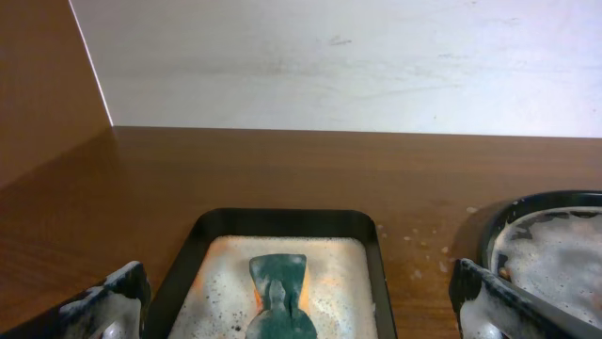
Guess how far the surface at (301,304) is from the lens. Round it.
Approximately 26 centimetres.

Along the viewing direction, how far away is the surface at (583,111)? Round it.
Its depth is about 54 centimetres.

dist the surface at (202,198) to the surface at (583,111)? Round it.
I get 67 centimetres.

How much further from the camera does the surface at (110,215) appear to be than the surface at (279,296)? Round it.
Roughly 16 centimetres.

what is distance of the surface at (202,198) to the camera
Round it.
Approximately 43 centimetres.

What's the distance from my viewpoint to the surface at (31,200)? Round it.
Somewhere near 44 centimetres.

